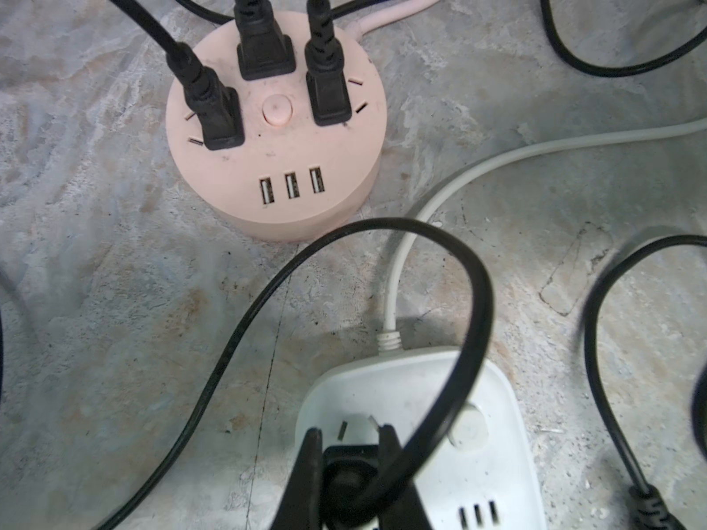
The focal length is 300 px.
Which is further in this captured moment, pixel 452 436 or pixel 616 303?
pixel 616 303

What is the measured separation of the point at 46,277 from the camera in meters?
0.158

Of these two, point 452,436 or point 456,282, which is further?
point 456,282

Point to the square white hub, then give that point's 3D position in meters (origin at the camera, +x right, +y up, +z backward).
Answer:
(496, 458), at (0.059, -0.075, -0.122)

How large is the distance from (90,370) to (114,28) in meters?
0.191

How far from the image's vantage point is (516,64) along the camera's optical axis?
7.49 inches

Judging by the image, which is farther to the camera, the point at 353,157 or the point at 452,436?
the point at 353,157

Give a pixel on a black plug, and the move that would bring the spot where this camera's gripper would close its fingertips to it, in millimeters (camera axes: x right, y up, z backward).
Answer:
(347,463), offset (-1, 6, 21)

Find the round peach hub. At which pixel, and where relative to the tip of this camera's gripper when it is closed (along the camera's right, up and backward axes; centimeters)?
(299, 207), offset (-2.4, 7.7, -4.4)

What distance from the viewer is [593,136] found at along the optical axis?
0.180 meters

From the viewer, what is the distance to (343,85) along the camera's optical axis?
0.449ft

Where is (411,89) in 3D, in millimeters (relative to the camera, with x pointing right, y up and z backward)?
(35, 100, -185)

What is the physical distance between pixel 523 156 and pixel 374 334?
0.132m

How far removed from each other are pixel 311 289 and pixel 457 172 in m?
0.107

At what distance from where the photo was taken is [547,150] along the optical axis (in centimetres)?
17.9

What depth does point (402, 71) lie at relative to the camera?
0.186 meters

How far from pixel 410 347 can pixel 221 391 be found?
101 millimetres

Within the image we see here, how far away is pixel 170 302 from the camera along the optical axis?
6.20 inches

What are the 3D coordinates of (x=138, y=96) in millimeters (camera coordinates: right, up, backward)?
(-129, 94, -177)

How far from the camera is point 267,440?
0.148 m
